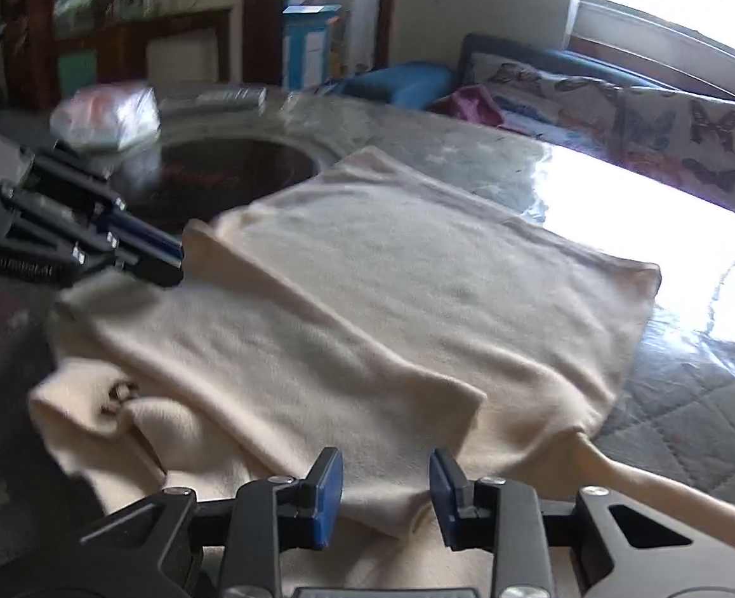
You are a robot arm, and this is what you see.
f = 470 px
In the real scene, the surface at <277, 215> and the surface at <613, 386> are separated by 25.7 centimetres, point to point.
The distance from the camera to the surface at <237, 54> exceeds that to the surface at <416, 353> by 212.3 centimetres.
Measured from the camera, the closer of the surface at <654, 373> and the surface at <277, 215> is the surface at <654, 373>.
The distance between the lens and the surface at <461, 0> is 176.5 centimetres.
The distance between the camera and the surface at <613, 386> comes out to 21.9 centimetres.
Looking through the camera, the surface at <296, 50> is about 305.0 centimetres away.
